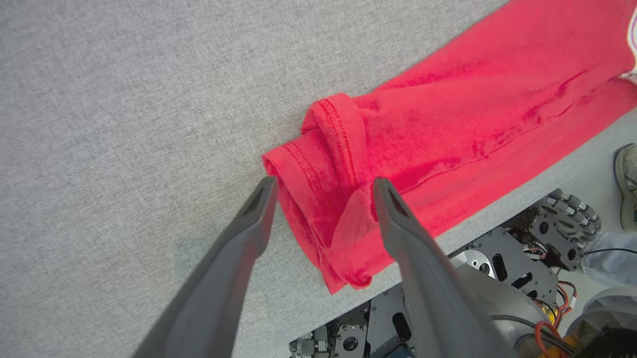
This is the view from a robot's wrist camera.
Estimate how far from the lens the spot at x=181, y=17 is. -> In camera coordinates, the spot at x=181, y=17 has a depth of 14.0 cm.
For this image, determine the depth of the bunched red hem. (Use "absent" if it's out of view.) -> In this image, the depth of the bunched red hem is roughly 14.1 cm.
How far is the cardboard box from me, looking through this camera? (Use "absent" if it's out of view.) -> absent
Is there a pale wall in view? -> Nope
